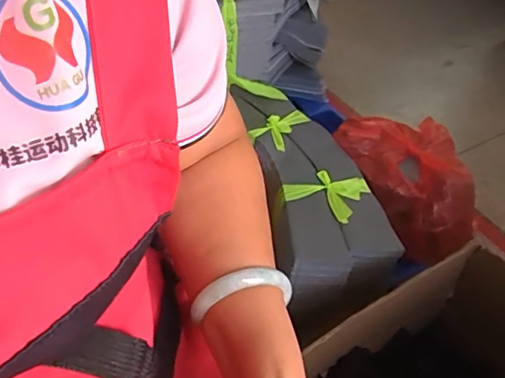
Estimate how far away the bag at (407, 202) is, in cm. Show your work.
Edge pixels: (349, 117), (437, 262)
Physical size ≈ 37.2 cm
Apparent size = √((437 - 349)² + (262 - 117)²) = 170 px
Focal length ≈ 500 px
Distance = focal length · physical size / apparent size = 500 · 37.2 / 170 = 109.4 cm
